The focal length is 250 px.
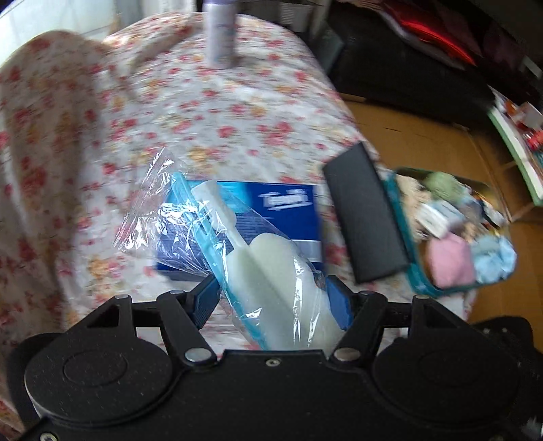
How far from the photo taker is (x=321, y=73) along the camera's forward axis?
46.5cm

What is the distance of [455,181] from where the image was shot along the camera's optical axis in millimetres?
324

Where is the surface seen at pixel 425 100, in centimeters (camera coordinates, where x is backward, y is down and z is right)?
(-94.3, -57.0, 72.2)

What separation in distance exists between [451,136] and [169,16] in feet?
4.499

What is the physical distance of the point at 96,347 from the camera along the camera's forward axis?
2.01 inches

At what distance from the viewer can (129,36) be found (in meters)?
0.404

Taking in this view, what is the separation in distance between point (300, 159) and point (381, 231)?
149mm

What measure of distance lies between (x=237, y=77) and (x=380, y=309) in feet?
1.465

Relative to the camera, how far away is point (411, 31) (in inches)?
26.28

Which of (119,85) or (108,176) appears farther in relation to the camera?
(119,85)

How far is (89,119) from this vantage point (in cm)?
30.4

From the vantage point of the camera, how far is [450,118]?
1.030 metres

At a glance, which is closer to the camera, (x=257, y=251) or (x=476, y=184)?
(x=257, y=251)

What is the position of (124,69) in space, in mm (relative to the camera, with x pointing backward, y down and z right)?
(-387, -316, -309)

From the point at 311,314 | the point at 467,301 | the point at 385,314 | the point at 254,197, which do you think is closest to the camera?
the point at 385,314

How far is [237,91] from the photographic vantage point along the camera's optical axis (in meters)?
0.380

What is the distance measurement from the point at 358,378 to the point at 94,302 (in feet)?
0.931

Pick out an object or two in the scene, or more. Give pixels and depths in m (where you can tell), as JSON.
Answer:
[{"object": "blue tissue box", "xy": [271, 207], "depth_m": 0.231}, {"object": "black upright slab", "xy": [366, 217], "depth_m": 0.264}, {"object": "flowered cloth", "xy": [118, 135], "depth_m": 0.324}, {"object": "clear plastic bag", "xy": [234, 244]}, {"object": "teal tray", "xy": [400, 210]}, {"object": "purple bottle", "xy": [220, 37], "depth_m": 0.357}]
